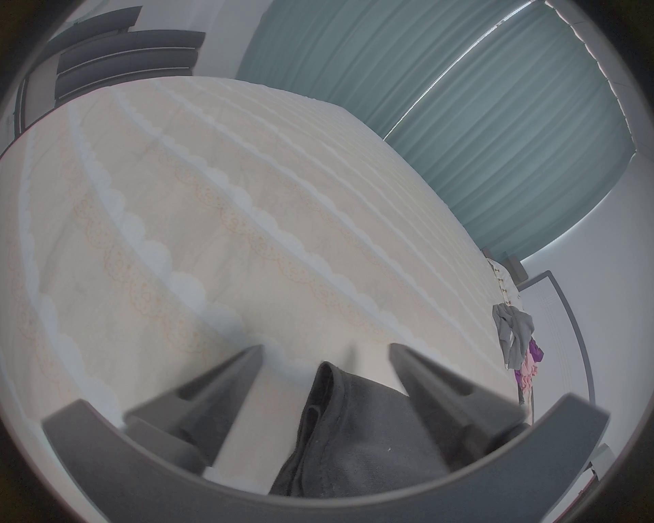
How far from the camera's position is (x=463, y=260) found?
1.526ft

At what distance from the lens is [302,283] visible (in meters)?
0.13

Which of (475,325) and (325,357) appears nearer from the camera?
(325,357)

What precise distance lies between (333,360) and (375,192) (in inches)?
10.98

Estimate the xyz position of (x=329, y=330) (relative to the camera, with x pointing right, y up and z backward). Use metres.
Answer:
(0.002, -0.050, -0.122)

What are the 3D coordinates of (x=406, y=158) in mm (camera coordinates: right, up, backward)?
(595, 775, -1132)

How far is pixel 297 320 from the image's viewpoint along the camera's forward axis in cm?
11.3

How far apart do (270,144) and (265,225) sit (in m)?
0.14

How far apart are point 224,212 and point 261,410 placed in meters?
0.13

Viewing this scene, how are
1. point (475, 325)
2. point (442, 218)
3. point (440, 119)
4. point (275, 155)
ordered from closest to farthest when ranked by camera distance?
point (275, 155)
point (475, 325)
point (442, 218)
point (440, 119)

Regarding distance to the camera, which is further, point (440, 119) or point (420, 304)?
point (440, 119)

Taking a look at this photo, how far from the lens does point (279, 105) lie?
31.4cm

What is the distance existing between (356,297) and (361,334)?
0.03m

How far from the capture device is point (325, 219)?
182 mm

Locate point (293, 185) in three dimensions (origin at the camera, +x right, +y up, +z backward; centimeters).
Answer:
(-3.5, 8.3, -18.1)

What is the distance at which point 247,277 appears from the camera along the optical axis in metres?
0.11

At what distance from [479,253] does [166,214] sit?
130.2cm

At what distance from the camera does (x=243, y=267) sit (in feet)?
0.36

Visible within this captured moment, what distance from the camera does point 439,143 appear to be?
96.6 cm

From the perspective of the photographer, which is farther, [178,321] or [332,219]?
[332,219]

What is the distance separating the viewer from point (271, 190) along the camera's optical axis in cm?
15.9

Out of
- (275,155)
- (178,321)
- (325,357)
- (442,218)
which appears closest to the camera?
(178,321)

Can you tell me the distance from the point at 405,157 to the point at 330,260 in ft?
4.52
